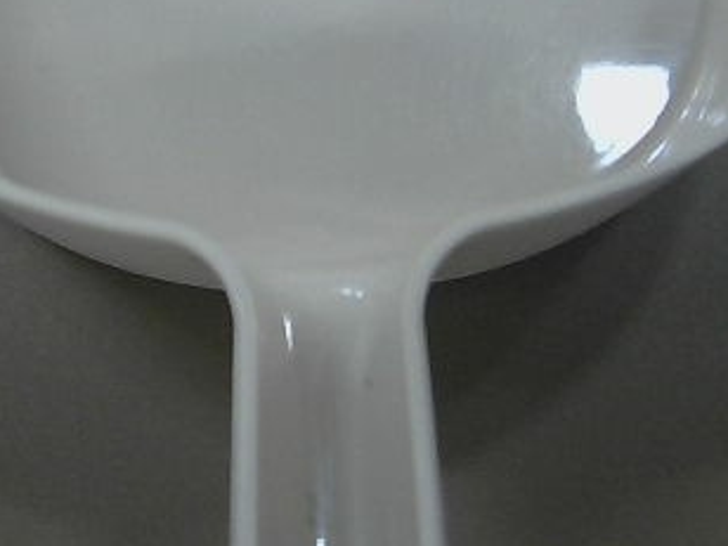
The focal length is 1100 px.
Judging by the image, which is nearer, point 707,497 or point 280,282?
point 280,282

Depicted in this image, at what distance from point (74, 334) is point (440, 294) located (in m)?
0.081

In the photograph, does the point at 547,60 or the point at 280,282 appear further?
the point at 547,60

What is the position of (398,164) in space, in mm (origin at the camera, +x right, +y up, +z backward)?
(8, 24, -242)

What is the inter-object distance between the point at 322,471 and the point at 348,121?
0.338 ft

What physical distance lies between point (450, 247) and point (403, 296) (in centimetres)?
1.4

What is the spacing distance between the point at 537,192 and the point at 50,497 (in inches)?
4.79

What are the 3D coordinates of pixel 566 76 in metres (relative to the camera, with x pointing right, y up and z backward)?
(0.045, 0.044, -0.249)

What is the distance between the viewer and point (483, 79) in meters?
0.248

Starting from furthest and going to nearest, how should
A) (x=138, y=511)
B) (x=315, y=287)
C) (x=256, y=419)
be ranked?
(x=138, y=511), (x=315, y=287), (x=256, y=419)

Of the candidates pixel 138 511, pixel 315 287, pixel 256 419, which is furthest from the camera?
pixel 138 511

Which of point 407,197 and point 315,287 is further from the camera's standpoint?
point 407,197

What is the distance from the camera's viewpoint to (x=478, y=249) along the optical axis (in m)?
0.195

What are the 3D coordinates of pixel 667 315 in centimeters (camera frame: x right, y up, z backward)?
(6.5, -0.9, -24.7)

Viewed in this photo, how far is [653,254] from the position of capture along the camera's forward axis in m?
0.251

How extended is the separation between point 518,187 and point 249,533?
0.387ft

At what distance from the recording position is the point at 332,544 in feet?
0.524

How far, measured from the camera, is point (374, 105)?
9.68 inches

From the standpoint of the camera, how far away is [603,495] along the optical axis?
23.7cm

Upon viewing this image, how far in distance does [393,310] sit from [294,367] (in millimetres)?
18

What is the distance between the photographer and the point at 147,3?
25.0 cm

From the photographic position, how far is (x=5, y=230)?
0.807 feet

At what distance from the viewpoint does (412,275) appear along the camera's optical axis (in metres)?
0.172
